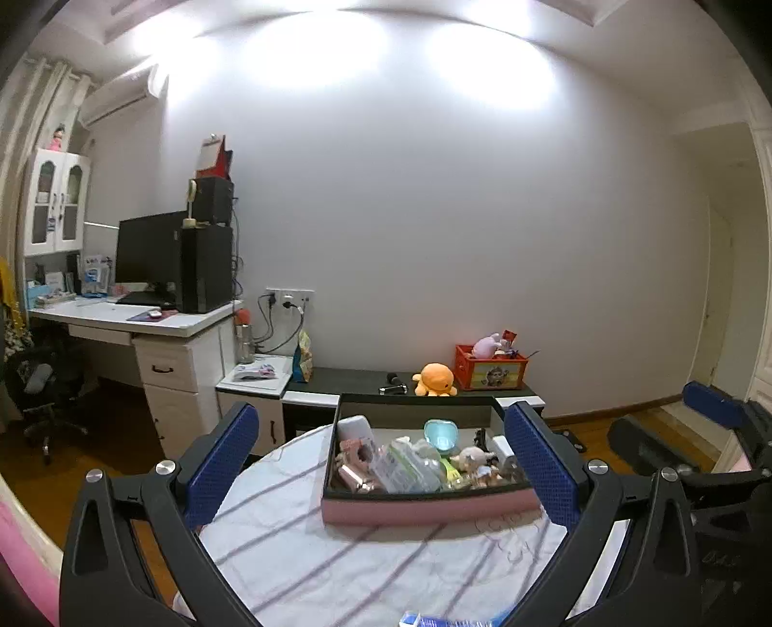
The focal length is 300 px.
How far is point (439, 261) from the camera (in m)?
1.391
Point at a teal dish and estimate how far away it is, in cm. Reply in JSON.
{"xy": [440, 434], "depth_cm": 41.5}
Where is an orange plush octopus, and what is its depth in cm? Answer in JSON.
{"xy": [434, 380], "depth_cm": 120.2}
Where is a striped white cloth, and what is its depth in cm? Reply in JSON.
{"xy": [337, 554], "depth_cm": 23.3}
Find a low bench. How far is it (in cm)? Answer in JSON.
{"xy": [346, 380], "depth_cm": 135.0}
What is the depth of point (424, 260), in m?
1.386
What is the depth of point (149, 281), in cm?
116.7
